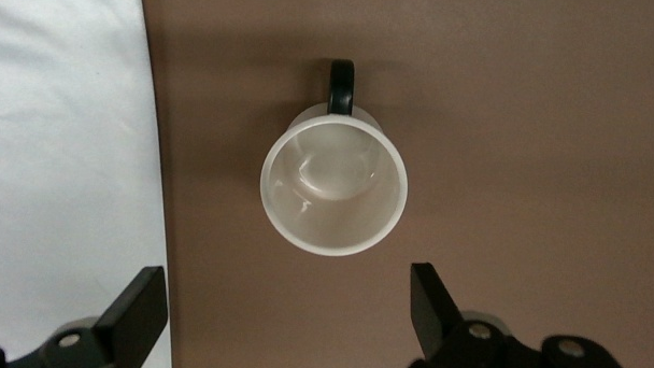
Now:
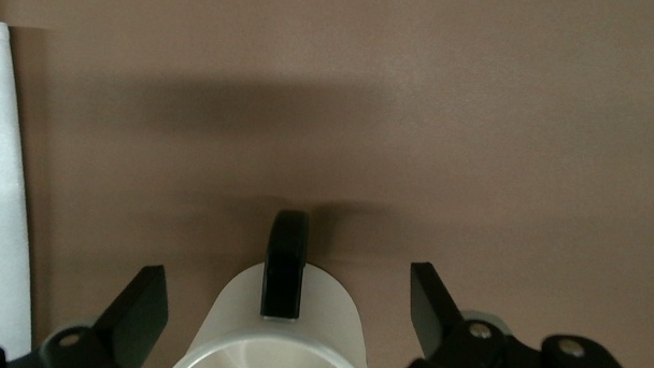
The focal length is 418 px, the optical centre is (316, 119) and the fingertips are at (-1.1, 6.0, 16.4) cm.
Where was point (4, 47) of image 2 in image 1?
out of view
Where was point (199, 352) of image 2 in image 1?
[283, 138]
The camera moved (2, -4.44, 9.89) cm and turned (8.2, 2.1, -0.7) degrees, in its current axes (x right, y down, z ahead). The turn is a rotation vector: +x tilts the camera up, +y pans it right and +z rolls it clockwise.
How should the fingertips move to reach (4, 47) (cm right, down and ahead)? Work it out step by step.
Same point in image 1: out of view, so can't triangulate
Depth: about 22.9 cm
Right of the camera: about -17.3 cm
Down from the camera: about -4.0 cm
Offset = (right, down, depth) - fingertips = (-17.3, -4.0, 22.9) - (-1.1, 6.0, 16.4) = (-16.2, -10.0, 6.5) cm
Would the fingertips close on that exact spot? no
